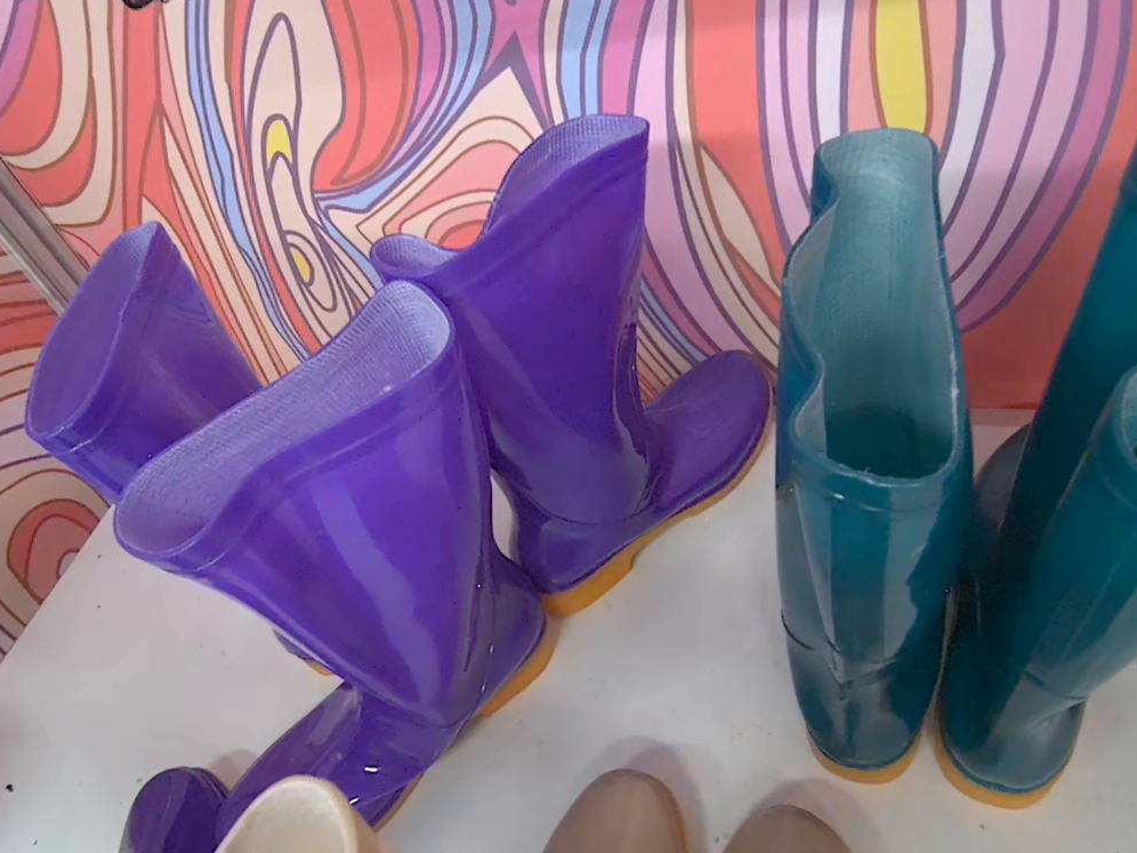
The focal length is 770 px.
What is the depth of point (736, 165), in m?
0.51
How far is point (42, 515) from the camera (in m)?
0.77
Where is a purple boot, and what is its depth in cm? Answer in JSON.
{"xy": [604, 467], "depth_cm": 45.5}
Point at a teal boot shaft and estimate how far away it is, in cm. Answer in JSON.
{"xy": [871, 395], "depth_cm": 23.3}
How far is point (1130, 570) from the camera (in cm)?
21.8
